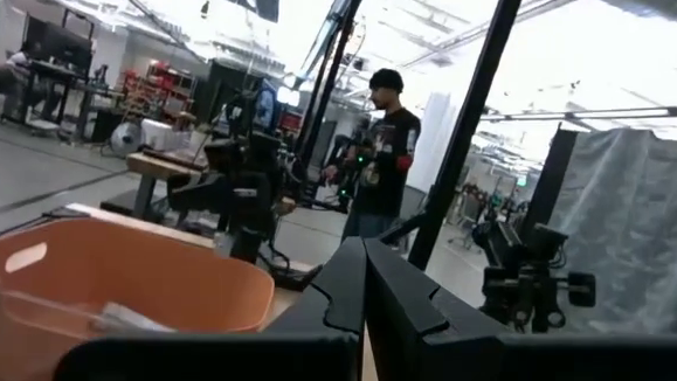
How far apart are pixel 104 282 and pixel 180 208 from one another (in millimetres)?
140

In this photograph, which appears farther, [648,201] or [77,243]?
[648,201]

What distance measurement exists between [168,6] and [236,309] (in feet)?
18.28

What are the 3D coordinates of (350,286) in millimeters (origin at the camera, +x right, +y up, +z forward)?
(2, -19, 73)

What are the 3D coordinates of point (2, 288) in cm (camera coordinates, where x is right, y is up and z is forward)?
(-31.5, -9.2, 34.7)

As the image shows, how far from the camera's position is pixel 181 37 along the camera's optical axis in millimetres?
5002

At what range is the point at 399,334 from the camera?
2.72 inches

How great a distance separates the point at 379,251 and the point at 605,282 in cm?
289.8

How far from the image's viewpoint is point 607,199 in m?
2.65

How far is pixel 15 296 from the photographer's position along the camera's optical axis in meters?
0.34

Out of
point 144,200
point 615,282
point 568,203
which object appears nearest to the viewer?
point 144,200

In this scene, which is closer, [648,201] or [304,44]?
[648,201]

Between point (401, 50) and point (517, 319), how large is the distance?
457.5 centimetres

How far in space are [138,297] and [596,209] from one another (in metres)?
3.02

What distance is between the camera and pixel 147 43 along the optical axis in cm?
501.3

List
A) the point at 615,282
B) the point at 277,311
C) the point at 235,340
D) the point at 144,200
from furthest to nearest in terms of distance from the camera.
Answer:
the point at 615,282, the point at 144,200, the point at 277,311, the point at 235,340

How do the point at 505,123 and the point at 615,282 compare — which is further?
the point at 505,123

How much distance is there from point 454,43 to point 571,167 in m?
2.40

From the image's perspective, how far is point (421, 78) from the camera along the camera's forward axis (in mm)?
4846

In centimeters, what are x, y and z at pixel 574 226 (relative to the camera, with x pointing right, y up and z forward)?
(173.6, -26.3, 278.4)

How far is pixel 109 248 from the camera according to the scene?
1.654 feet

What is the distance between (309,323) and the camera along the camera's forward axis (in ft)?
0.20

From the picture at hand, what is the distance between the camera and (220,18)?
495.2 centimetres
